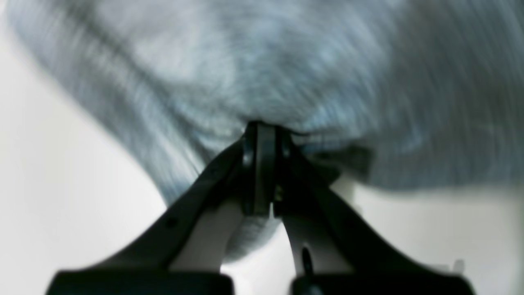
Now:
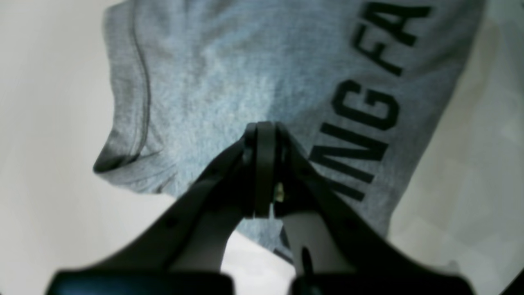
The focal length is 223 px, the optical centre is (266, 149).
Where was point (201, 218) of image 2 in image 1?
on the gripper
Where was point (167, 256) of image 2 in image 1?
on the gripper
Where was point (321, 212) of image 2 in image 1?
on the gripper
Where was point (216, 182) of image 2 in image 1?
on the gripper
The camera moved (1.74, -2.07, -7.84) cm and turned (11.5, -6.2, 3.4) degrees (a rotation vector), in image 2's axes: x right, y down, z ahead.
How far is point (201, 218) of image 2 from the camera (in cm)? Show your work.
Match in image 1: it moves with the camera, so can't triangulate
Depth ≈ 6.5 cm
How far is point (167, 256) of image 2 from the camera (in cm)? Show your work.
Match in image 1: it moves with the camera, so can't triangulate
Depth ≈ 5.2 cm
